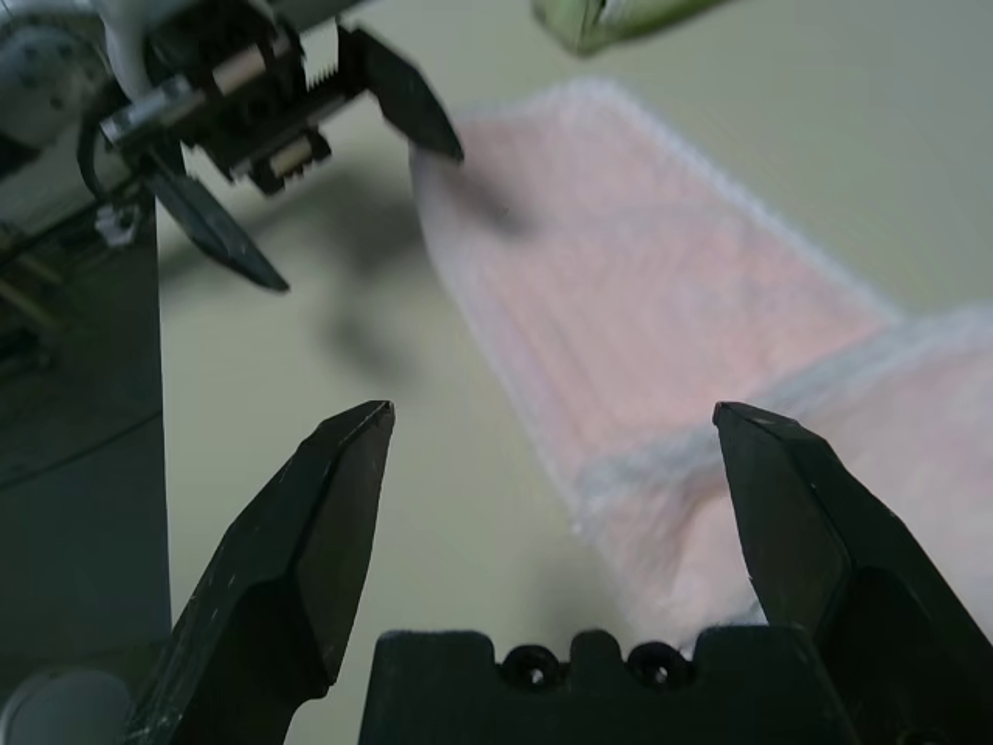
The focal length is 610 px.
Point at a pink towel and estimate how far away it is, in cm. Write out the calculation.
Location: (629, 291)
Edge pixels: (522, 415), (818, 252)
Apparent span = sqrt((818 - 522)**2 + (415 - 252)**2) = 338 px
Actual span ~ 12.3 cm
Distance from the camera = focal length * actual span / apparent span = 610 * 12.3 / 338 = 22.2 cm
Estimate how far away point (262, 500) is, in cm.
8.7
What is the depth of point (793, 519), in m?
0.090
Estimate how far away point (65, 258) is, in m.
2.193
